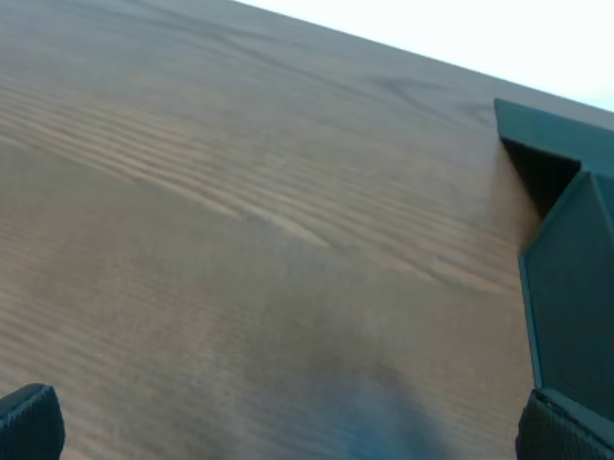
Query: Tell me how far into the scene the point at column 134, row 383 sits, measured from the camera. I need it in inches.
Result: 9.2
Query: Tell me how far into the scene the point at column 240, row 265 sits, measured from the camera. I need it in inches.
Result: 11.8
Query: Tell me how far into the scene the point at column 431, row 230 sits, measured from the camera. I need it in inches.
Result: 14.1
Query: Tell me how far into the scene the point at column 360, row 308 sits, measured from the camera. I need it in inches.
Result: 11.6
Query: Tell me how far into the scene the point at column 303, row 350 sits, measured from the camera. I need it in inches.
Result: 10.5
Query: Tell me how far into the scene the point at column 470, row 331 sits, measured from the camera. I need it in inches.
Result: 11.8
